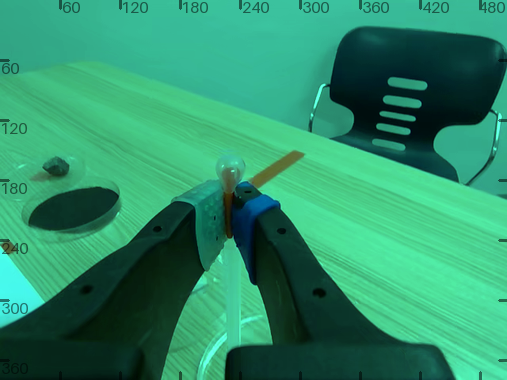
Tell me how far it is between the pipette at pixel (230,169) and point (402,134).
The distance is about 105.9 cm.
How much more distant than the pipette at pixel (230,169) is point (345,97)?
Roughly 88.0 cm farther from the camera.
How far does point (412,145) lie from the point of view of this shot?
103.6 cm or so.
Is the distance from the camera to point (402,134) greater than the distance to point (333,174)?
yep
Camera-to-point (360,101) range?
It's roughly 99.7 cm from the lens.
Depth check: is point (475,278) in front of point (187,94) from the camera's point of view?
yep
